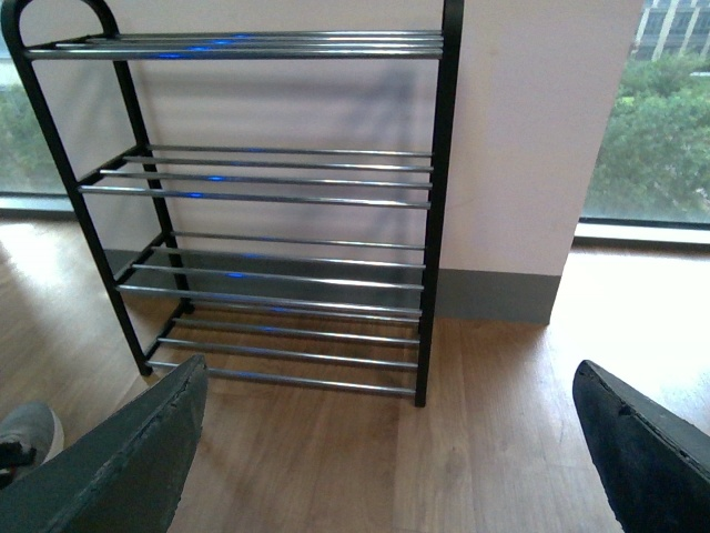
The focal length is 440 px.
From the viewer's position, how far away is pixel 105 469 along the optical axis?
6.5 cm

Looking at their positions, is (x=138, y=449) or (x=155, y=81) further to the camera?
(x=155, y=81)

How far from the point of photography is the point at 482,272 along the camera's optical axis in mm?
827

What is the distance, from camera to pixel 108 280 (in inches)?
26.17

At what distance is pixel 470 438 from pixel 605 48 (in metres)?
0.571

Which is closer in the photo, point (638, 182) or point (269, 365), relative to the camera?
point (269, 365)

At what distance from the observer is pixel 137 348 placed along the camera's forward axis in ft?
2.475

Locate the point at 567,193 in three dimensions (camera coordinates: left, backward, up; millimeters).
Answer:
(-338, -699, 124)

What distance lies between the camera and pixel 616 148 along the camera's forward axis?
1.001 metres

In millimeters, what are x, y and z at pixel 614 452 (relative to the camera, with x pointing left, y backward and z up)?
(-50, -84, -35)

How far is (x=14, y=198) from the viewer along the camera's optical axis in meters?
1.292

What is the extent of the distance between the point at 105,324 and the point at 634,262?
120.4 centimetres

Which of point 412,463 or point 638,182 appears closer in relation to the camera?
point 412,463

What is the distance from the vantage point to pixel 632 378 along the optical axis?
756 millimetres

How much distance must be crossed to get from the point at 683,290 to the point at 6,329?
1.431m

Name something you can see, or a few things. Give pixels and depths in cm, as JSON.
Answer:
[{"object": "white wall", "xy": [523, 146], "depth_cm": 65.5}]

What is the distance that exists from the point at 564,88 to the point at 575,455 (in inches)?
20.55

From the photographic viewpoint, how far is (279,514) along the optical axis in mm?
575
